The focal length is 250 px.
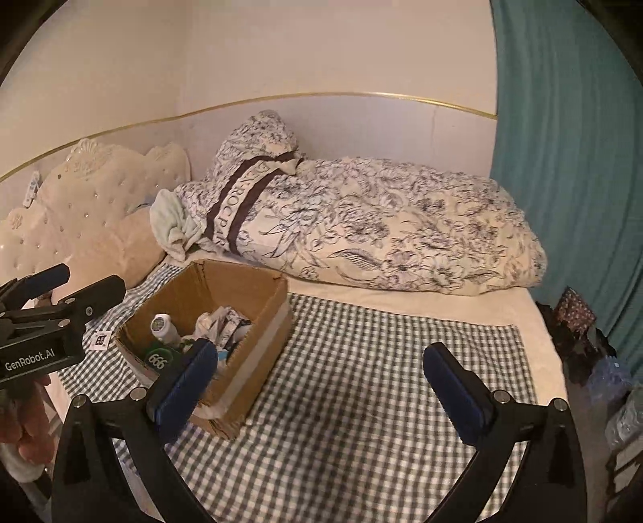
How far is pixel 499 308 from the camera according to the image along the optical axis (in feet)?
1.789

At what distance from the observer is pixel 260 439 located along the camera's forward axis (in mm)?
313

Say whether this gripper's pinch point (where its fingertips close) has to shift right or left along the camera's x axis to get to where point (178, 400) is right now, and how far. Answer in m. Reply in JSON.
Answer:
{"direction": "left", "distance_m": 0.053}

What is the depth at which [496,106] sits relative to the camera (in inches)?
30.65

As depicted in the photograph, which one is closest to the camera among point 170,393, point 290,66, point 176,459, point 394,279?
point 170,393

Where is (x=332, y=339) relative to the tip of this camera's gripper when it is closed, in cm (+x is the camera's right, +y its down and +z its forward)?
(2.2, 10.7, 37.6)

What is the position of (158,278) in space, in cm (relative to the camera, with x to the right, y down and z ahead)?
(-51.8, 2.6, 66.8)

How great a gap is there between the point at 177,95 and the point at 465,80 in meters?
1.913

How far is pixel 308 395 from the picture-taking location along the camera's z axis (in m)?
0.392

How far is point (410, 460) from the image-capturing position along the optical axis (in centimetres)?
27.5

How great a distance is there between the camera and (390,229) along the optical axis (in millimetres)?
632

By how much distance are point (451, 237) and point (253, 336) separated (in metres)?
0.563

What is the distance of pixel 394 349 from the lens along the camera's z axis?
475mm

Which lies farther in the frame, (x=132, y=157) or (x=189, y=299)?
(x=132, y=157)

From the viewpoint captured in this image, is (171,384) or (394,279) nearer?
(171,384)

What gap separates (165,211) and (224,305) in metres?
0.504

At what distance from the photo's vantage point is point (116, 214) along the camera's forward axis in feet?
3.472

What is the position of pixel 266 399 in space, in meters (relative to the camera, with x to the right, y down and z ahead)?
(-0.094, 0.221, 0.378)

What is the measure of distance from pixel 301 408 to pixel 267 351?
0.113 metres

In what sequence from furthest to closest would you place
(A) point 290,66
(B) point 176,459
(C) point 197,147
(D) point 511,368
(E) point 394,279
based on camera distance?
(C) point 197,147, (A) point 290,66, (E) point 394,279, (D) point 511,368, (B) point 176,459

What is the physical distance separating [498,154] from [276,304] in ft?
4.147

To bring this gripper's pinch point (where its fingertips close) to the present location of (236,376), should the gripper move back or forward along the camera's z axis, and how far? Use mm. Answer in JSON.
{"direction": "forward", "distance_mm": 162}

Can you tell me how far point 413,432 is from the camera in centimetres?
31.7

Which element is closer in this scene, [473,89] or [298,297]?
[298,297]

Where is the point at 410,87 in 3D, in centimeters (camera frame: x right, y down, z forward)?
(43.1, -88.3, 90.3)

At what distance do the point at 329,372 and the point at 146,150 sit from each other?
175.1 centimetres

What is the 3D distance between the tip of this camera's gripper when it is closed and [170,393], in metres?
0.082
